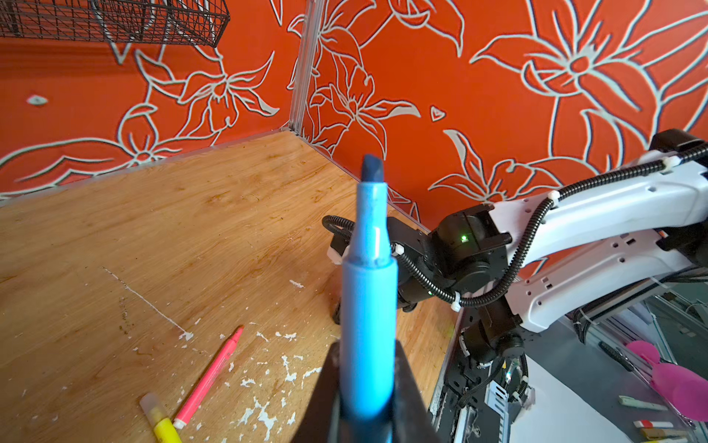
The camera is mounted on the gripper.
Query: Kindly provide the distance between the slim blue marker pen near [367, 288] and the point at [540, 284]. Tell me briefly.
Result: Roughly 420 millimetres.
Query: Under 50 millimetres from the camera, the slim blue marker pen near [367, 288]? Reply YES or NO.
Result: NO.
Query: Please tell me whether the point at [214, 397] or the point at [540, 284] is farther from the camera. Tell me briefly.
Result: The more distant is the point at [540, 284].
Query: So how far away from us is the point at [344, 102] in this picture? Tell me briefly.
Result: 783 millimetres from the camera.
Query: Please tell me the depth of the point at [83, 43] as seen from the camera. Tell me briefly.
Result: Somewhere near 400 millimetres.
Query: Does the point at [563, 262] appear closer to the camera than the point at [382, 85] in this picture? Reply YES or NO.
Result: YES.
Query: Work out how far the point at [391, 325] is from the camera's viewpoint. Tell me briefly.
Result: 67 millimetres or so.
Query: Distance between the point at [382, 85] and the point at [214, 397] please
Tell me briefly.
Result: About 721 millimetres.
